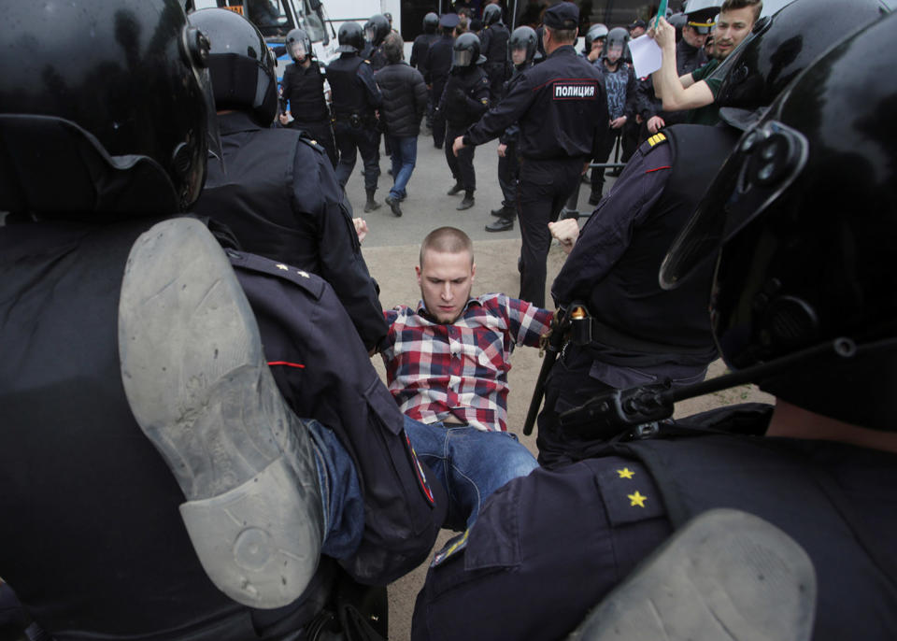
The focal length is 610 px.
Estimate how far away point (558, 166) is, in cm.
272.0
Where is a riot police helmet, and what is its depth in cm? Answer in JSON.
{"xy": [239, 64], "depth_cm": 150.6}
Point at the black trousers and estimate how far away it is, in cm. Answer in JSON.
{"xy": [538, 215], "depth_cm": 275.6}
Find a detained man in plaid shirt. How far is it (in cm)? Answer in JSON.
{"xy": [461, 373], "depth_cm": 153.0}
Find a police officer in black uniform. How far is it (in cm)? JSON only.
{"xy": [286, 193], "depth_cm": 146.9}
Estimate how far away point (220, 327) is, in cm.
68.4
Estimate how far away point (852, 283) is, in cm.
63.6
